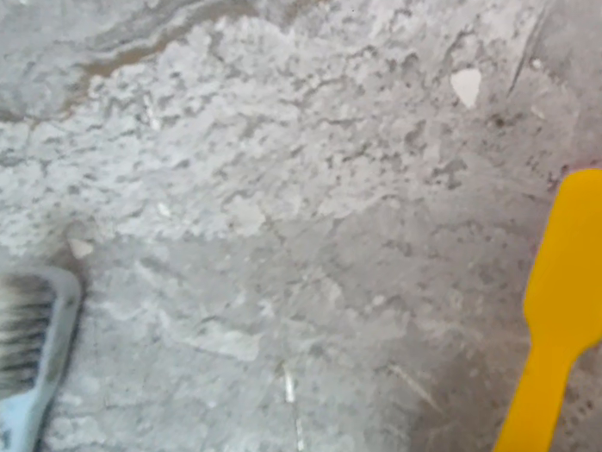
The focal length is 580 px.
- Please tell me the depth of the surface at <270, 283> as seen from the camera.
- 11.3cm
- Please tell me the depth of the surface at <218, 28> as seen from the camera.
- 11.1cm
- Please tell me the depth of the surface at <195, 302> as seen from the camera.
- 11.9cm
